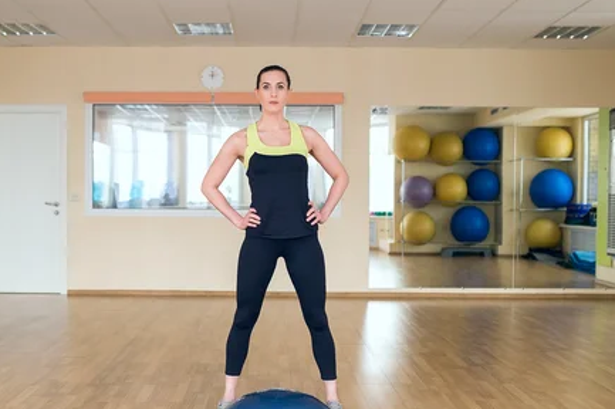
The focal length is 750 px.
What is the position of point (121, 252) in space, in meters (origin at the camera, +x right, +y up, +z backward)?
(-1.91, -0.49, -7.58)

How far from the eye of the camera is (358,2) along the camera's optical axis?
6.04 meters

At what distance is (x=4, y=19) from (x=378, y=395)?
483cm

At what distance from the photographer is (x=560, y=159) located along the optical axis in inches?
344

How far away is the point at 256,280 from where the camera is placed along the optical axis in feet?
9.61

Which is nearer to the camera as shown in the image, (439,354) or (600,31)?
(439,354)

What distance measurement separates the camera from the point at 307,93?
762cm

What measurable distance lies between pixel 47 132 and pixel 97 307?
2051mm

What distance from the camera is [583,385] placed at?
4.03m

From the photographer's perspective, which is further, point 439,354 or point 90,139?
point 90,139

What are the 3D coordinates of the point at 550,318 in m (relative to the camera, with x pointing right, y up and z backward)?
(2.05, -0.97, -6.42)

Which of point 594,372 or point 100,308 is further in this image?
point 100,308

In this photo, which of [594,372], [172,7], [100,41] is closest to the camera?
[594,372]

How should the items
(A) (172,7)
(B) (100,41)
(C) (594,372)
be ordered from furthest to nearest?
(B) (100,41) → (A) (172,7) → (C) (594,372)

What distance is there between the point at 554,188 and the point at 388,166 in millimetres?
2011

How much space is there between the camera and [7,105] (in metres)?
7.50

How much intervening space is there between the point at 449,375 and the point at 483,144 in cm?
529

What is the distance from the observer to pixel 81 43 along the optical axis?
7.39 meters

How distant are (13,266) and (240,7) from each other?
3.64m

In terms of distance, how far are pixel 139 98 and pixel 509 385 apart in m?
4.95

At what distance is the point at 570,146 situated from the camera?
28.3 ft

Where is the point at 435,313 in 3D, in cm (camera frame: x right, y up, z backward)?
(113, -97, -669)

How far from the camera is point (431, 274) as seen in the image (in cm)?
839
